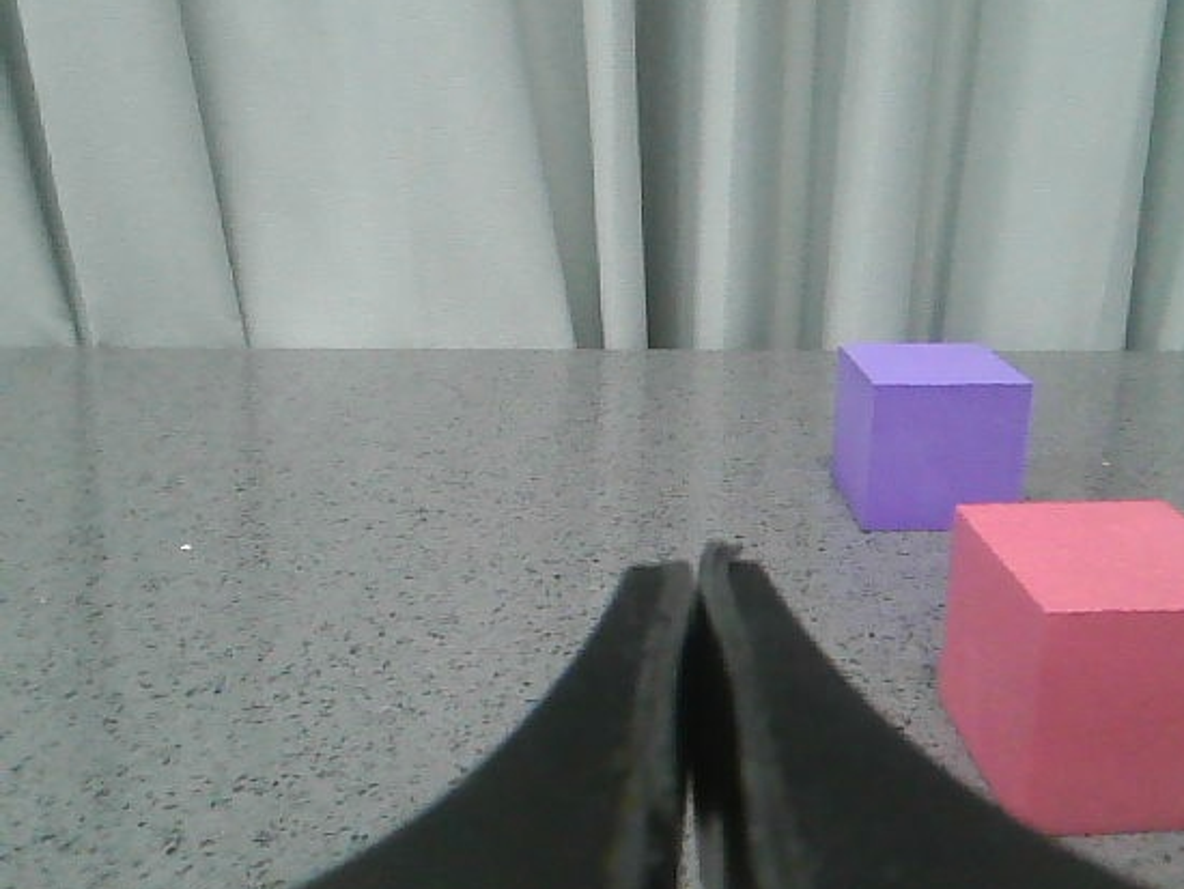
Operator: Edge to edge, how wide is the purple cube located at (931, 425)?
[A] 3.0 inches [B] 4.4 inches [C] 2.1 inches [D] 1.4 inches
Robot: [A]
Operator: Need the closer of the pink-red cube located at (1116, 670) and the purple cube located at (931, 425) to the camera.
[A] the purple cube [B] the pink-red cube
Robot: [B]
